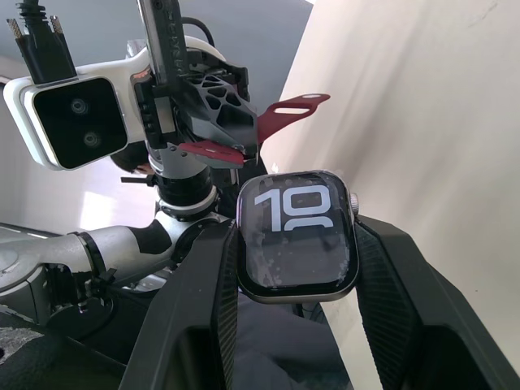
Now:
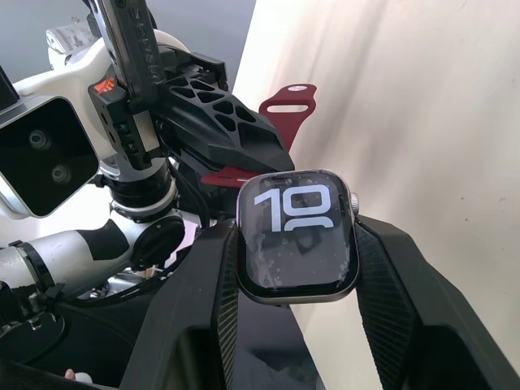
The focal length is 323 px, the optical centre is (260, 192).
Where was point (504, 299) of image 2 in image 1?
out of view
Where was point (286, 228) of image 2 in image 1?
moved
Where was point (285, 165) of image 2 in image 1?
moved
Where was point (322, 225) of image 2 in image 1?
moved
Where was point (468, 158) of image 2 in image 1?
out of view
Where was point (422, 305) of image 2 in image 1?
on the gripper
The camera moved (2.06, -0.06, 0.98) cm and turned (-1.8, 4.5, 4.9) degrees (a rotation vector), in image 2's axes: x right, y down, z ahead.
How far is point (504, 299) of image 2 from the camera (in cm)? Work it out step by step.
Match in image 1: out of view, so can't triangulate
Depth: about 10.7 cm
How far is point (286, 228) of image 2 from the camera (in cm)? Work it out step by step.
Match in image 1: it moved, so can't triangulate
Depth: about 9.3 cm
